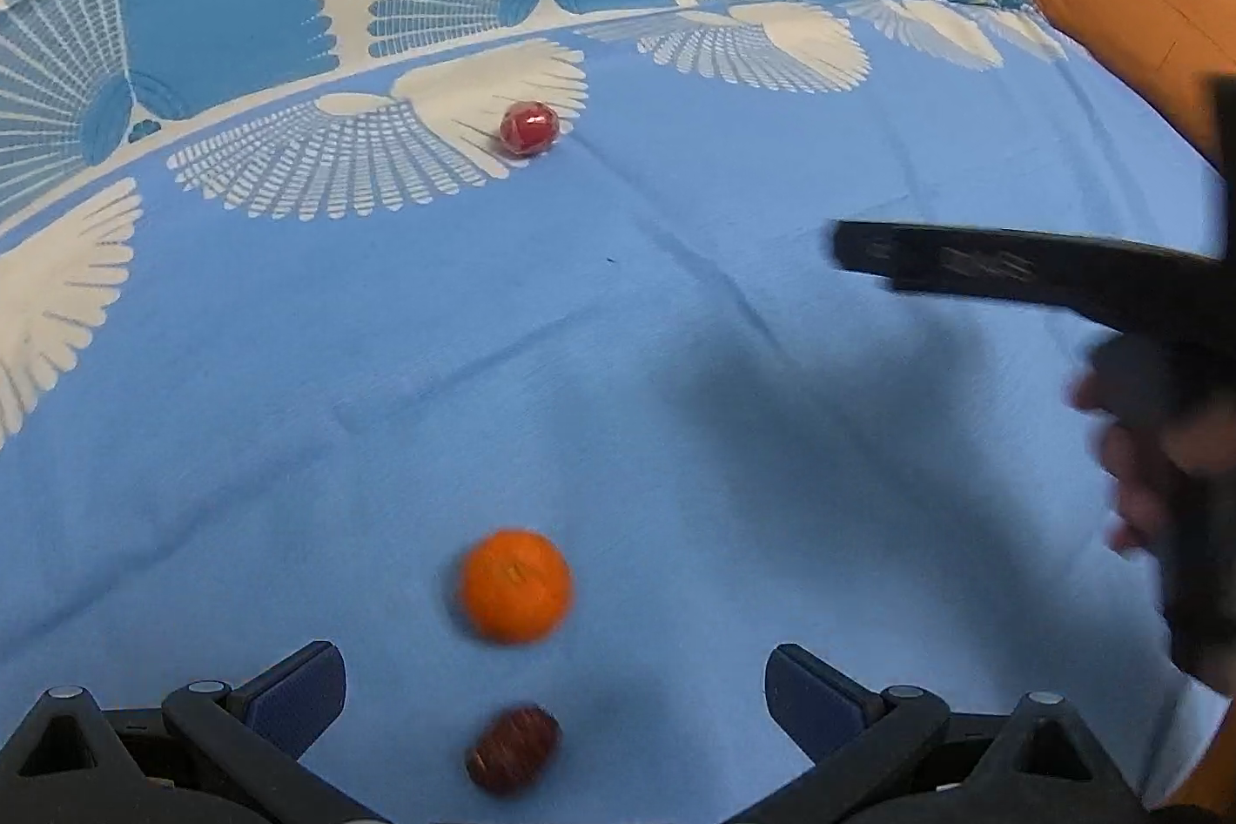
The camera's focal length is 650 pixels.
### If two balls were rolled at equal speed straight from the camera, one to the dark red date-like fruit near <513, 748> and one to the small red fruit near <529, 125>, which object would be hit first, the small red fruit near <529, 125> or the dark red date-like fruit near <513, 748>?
The dark red date-like fruit

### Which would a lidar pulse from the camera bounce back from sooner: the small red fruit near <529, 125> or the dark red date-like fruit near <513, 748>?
The dark red date-like fruit

